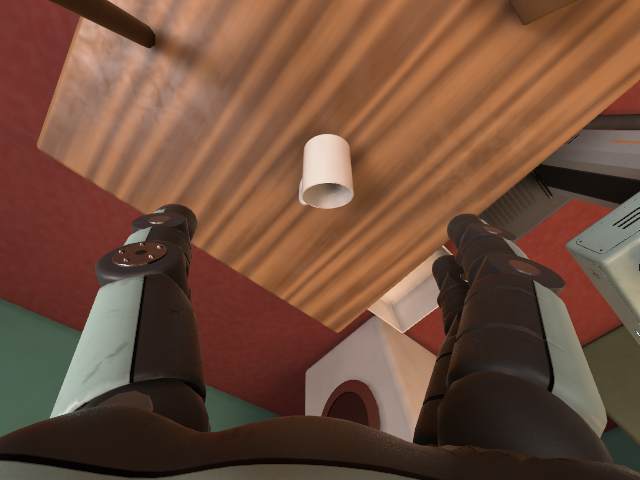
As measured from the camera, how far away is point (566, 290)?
1.593m

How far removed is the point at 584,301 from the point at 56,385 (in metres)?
3.423

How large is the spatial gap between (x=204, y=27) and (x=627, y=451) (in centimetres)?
448.8

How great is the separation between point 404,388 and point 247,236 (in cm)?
114.9

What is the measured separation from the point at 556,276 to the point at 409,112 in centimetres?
38.6

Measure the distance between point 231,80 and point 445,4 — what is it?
0.327 metres

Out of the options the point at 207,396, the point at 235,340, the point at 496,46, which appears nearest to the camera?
the point at 496,46

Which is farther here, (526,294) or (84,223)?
(84,223)

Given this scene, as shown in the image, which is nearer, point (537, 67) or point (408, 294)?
point (537, 67)

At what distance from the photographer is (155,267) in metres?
0.082

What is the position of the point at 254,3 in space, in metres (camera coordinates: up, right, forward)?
(0.326, -0.090, 0.321)

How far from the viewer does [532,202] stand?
3.357 feet

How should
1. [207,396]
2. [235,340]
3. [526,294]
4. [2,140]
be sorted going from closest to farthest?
[526,294]
[2,140]
[235,340]
[207,396]

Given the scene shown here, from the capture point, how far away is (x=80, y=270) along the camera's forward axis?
54.20 inches

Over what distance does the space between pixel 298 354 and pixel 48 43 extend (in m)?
2.066

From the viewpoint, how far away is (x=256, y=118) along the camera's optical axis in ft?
1.254

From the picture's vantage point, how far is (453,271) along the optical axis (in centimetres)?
13.8

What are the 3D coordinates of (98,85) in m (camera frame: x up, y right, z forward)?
(0.235, -0.337, 0.355)

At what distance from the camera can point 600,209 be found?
1.337 m

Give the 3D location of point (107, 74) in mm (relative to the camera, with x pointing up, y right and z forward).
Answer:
(248, -319, 349)

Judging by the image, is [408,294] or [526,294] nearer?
[526,294]

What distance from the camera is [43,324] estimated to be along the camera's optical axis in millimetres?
1486

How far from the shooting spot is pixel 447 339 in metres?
0.098
